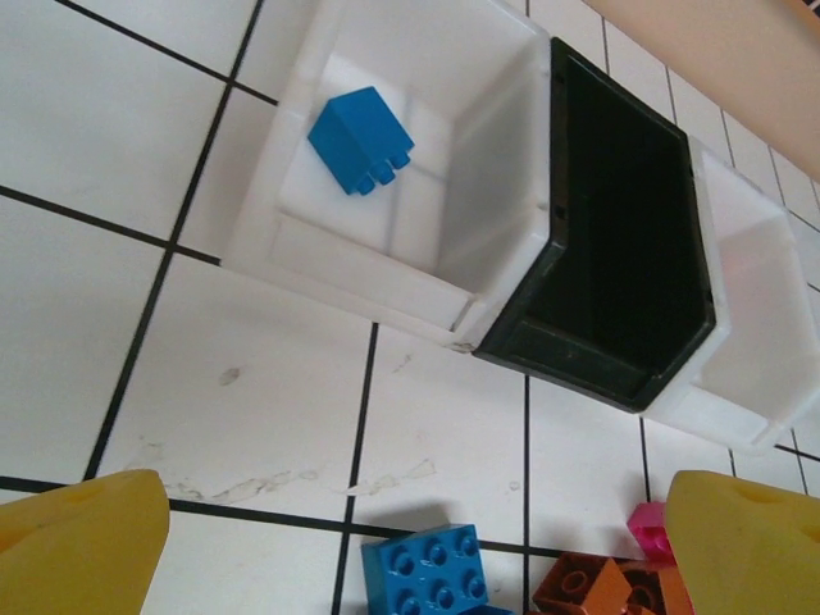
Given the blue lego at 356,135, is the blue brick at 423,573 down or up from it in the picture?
down
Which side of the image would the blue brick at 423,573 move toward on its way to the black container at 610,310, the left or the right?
right
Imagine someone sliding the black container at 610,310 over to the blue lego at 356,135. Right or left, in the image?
left
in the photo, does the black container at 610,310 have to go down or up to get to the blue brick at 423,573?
down
